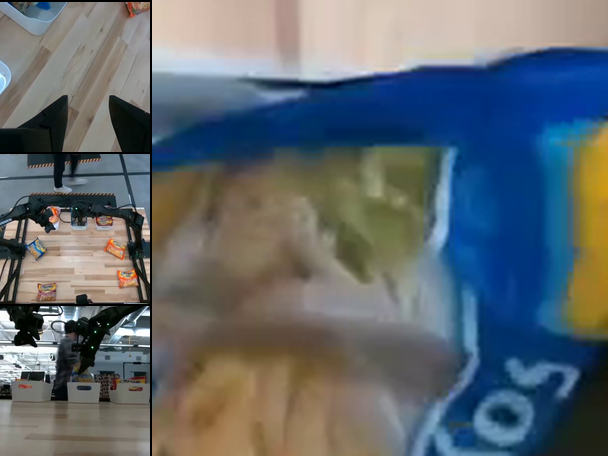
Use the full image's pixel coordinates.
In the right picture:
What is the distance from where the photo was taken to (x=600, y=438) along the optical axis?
7.8 cm

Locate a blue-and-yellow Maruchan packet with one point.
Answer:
[466,317]

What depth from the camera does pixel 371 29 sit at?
24.8 centimetres

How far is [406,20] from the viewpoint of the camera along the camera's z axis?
252 mm

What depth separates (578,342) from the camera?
0.324 feet

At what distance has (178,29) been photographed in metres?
0.233
